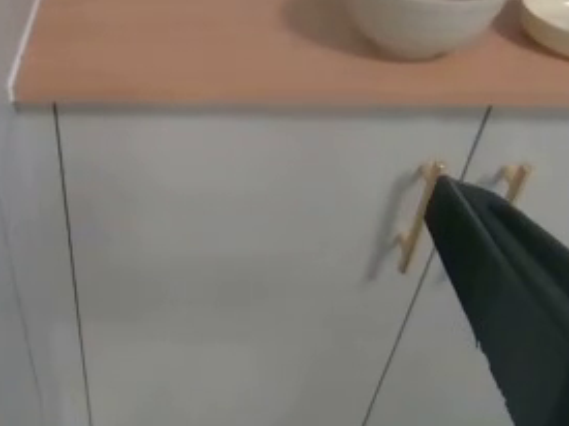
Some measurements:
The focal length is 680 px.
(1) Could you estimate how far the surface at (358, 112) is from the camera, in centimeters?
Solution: 62.2 cm
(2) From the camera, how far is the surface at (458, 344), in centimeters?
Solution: 87.9 cm
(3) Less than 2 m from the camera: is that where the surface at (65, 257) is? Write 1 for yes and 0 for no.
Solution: 1
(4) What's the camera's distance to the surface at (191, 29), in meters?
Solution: 0.629 m
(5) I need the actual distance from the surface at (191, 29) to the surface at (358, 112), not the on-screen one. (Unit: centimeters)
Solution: 17.1 cm
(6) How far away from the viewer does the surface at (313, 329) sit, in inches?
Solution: 32.9 in
